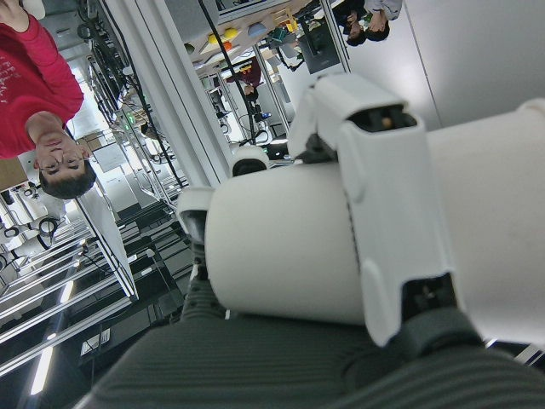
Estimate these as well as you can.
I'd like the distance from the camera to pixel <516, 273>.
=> around 3.4in
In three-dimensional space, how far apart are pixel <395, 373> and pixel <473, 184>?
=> around 1.8in
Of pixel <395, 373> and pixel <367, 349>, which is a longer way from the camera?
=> pixel <367, 349>
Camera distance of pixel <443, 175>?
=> around 3.6in
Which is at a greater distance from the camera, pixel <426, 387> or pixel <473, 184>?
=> pixel <473, 184>
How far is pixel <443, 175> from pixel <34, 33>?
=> around 58.2in
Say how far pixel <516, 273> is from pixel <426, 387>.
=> around 1.5in
